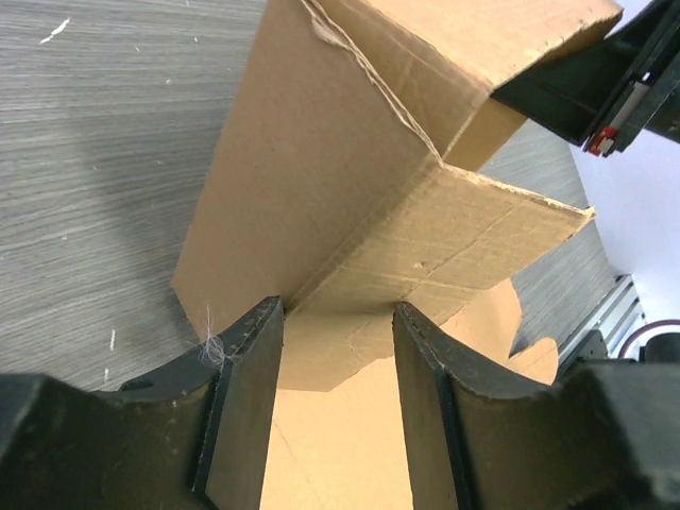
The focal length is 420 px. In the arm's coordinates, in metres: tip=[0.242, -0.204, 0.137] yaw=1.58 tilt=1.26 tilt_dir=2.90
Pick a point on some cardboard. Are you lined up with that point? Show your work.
Cardboard: at (336, 206)
Going straight down, the gripper lands at: (334, 304)
Error right in the image ≈ -0.025 m
Error up in the image ≈ 0.019 m
Image right, in the arm's axes = (cos(yaw), sin(yaw)) = (cos(1.58), sin(1.58)) = (-0.009, 1.000)
Image up, in the arm's axes = (-sin(yaw), cos(yaw)) = (-1.000, -0.009)
Move = error right × image right + error up × image up = -0.025 × (-0.009, 1.000) + 0.019 × (-1.000, -0.009) = (-0.019, -0.025) m
New position = tip + move = (0.242, -0.204) + (-0.019, -0.025) = (0.223, -0.229) m
Distance to move = √((-0.019)² + (-0.025)²) = 0.031 m
Lined up (within 0.02 m)? 0.031 ≥ 0.02, so no
